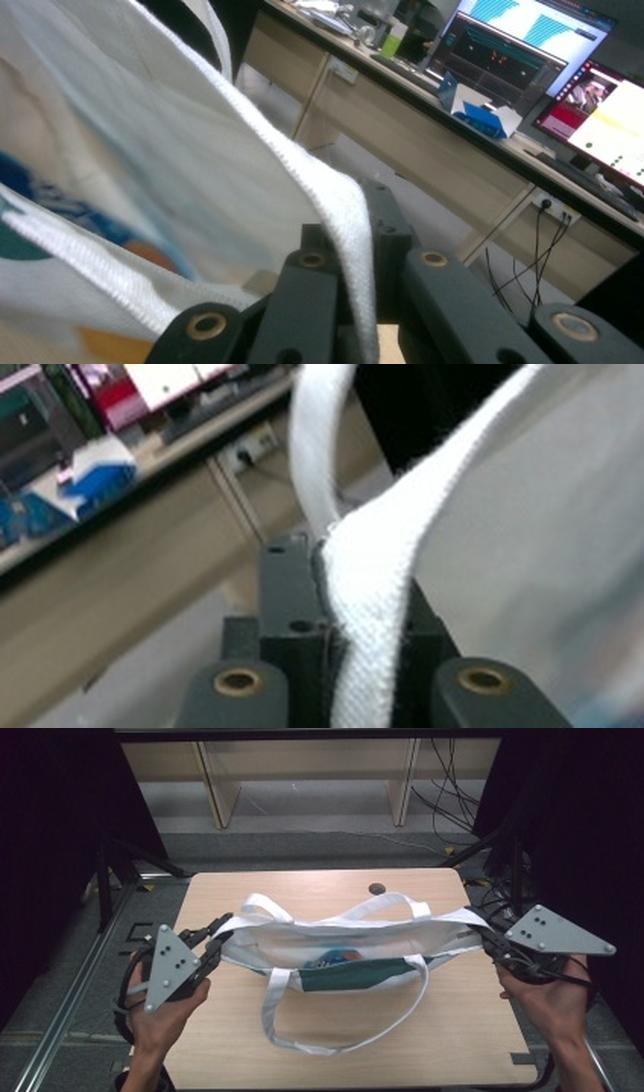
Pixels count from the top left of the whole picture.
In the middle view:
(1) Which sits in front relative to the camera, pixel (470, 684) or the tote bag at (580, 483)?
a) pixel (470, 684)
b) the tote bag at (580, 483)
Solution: a)
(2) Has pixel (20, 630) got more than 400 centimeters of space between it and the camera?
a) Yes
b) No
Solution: b)
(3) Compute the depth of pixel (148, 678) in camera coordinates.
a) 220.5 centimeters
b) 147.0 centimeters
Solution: a)
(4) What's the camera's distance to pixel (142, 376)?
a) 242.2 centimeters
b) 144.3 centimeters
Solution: a)
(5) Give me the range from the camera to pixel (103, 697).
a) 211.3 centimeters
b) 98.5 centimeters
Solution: a)
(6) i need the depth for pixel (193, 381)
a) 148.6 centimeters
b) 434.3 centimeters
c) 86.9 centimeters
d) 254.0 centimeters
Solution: d)
